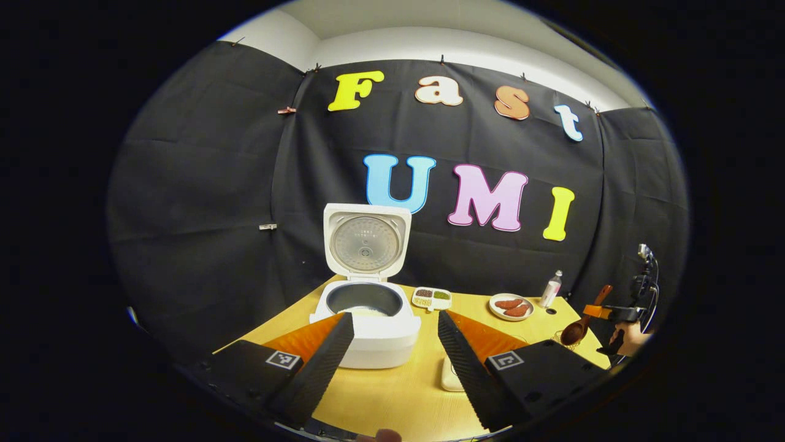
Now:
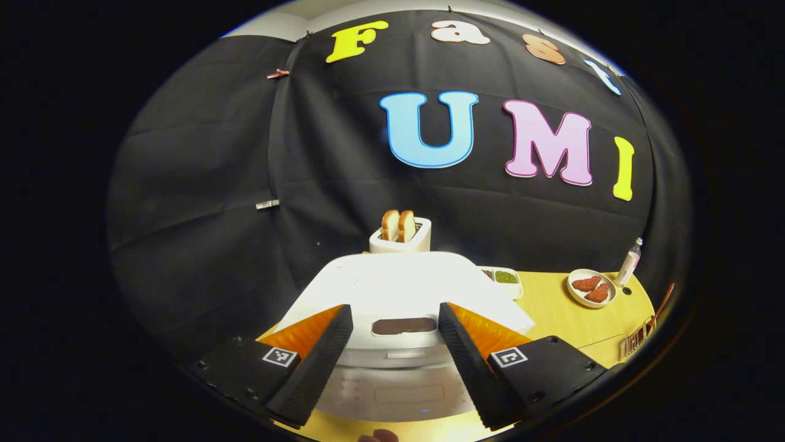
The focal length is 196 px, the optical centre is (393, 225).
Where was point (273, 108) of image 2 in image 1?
[280, 146]
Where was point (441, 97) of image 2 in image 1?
[409, 160]
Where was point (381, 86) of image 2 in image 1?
[366, 144]
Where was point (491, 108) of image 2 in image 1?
[444, 172]
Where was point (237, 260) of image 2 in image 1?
[239, 267]
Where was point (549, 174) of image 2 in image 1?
[482, 223]
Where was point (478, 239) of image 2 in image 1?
[423, 267]
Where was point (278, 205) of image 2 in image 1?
[275, 228]
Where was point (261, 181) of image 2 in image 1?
[265, 207]
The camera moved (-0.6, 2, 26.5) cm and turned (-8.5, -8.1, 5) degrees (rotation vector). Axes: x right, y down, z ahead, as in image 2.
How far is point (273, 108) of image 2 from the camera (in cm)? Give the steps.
Match in image 1: (280, 146)
Lens distortion: too large to triangulate
Depth ≈ 59.7 cm
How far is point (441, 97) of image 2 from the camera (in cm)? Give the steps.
Match in image 1: (409, 160)
Lens distortion: too large to triangulate
Depth ≈ 48.8 cm
